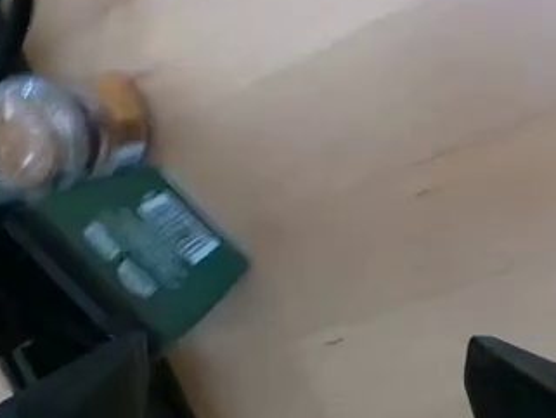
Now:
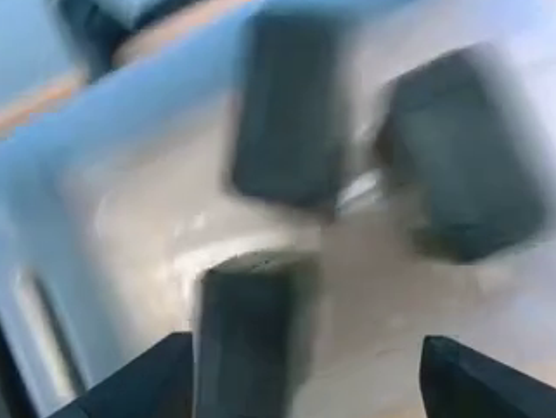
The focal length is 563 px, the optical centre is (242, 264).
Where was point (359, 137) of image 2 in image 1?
out of view
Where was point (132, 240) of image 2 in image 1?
out of view
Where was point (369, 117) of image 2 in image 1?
out of view
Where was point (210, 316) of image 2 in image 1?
moved
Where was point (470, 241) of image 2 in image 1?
out of view
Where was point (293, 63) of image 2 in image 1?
out of view
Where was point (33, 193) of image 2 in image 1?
out of view
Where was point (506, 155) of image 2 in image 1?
out of view
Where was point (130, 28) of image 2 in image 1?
out of view
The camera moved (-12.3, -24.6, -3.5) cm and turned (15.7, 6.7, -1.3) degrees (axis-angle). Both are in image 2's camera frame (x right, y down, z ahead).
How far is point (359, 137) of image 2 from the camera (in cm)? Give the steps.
In image 1: out of view, so can't triangulate
Estimated depth: about 24.2 cm
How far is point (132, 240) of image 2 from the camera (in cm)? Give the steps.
In image 1: out of view, so can't triangulate
Estimated depth: about 27.1 cm
